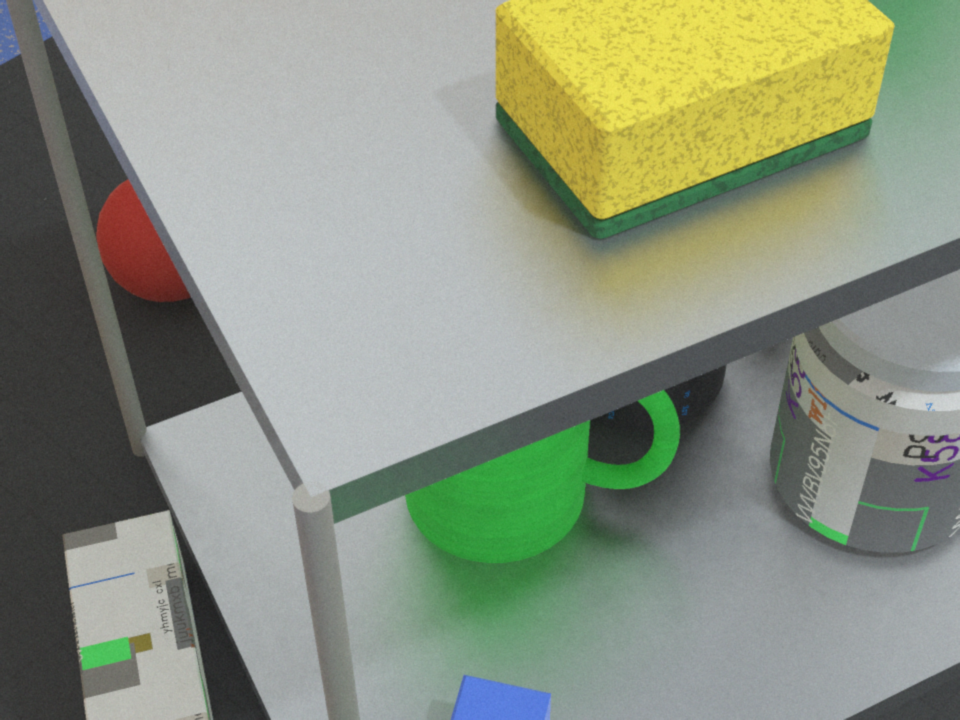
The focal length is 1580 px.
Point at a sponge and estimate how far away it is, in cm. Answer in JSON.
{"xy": [681, 94], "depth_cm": 38.4}
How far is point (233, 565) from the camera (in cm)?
65.9
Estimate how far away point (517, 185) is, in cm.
42.0
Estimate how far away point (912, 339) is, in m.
0.581
